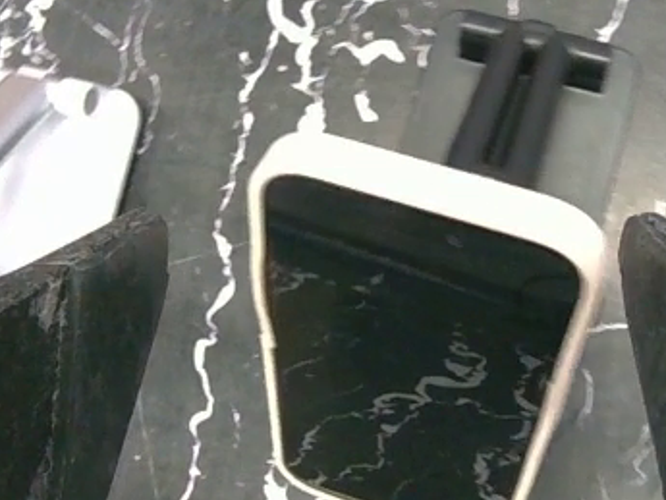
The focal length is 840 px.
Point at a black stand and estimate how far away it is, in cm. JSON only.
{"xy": [526, 93], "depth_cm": 25.1}
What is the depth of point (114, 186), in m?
0.29
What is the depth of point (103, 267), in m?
0.12
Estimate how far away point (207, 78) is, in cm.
30.1
